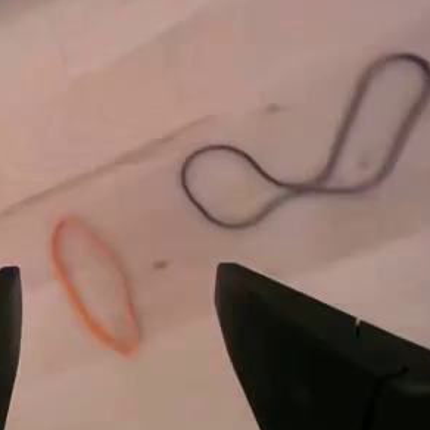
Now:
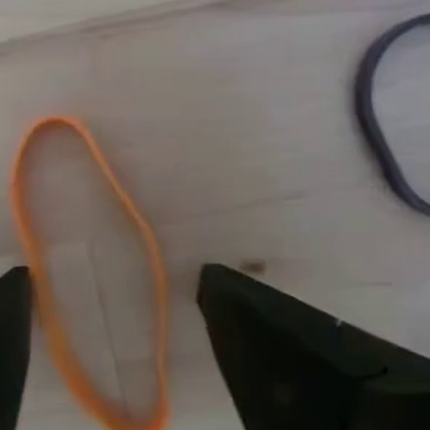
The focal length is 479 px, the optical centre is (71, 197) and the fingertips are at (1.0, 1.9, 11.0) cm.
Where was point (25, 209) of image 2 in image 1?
[57, 259]
